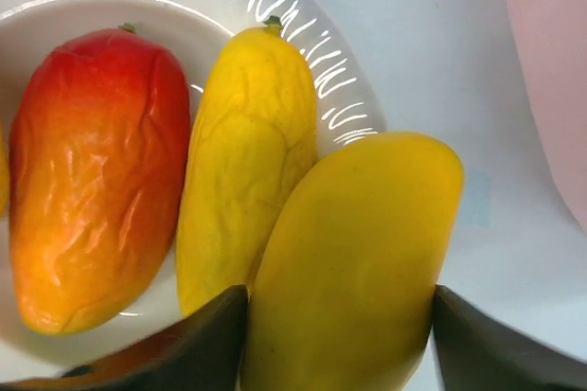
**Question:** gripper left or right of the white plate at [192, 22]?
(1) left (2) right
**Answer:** (2) right

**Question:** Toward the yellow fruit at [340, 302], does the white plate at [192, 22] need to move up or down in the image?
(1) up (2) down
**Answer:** (2) down

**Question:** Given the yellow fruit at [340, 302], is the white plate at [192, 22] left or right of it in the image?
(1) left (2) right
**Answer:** (1) left

